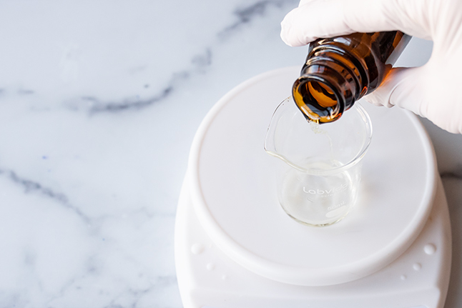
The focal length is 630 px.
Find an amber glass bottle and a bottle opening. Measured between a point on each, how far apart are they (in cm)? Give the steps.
Amber glass bottle: pixel (344, 71), depth ≈ 26.9 cm
Bottle opening: pixel (317, 101), depth ≈ 29.8 cm
Offset across the image ≈ 1.3 cm
Depth offset = 29.8 - 26.9 = 2.9 cm
Total distance = √(offset across the image² + depth offset²) = √(1.3² + 2.9²) = 3.2 cm
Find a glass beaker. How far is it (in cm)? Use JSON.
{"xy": [317, 163], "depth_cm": 34.3}
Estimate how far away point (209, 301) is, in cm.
30.9
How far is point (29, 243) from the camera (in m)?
0.348
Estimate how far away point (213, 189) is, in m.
0.320
